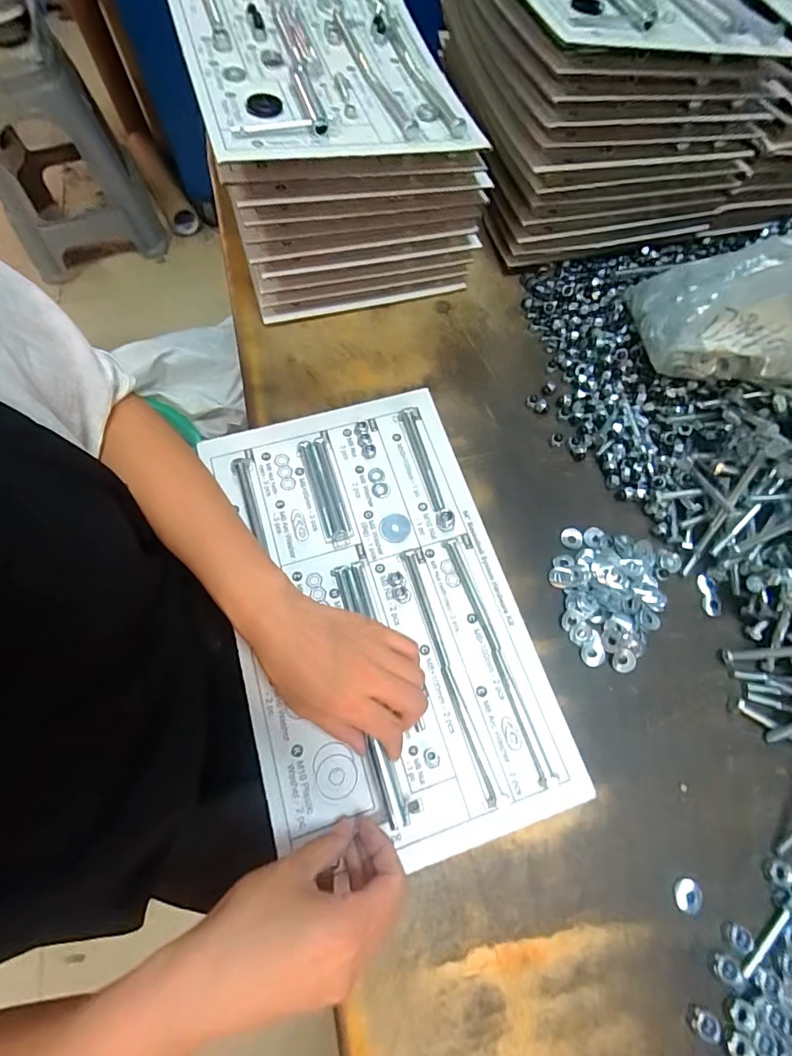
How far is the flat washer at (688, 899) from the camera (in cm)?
33.7
